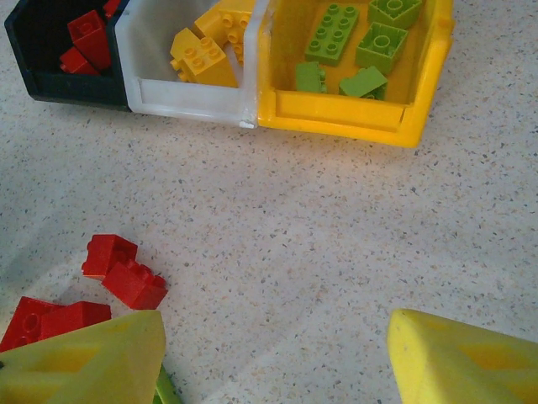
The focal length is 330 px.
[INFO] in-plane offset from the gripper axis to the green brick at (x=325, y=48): 47 millimetres right; 68 millimetres up
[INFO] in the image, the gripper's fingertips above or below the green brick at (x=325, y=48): below
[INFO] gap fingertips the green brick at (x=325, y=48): 270 millimetres
